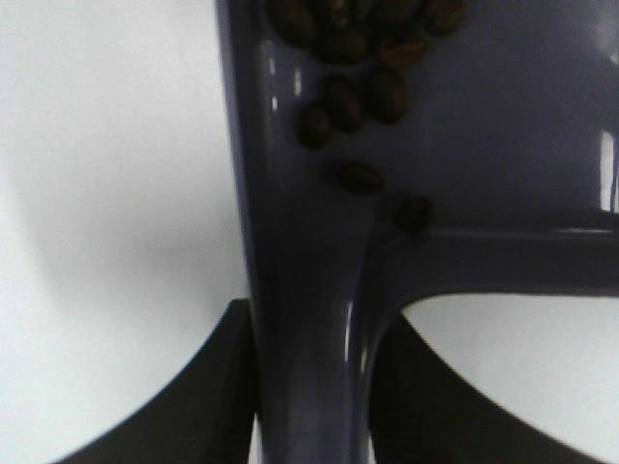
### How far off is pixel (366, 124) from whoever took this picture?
about 0.118 metres

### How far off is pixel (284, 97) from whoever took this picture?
about 0.117 metres

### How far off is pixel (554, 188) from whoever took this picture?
about 0.125 metres

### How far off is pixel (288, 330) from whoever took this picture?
about 0.134 metres

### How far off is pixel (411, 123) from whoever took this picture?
about 0.119 metres

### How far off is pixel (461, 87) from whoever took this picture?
about 0.117 metres

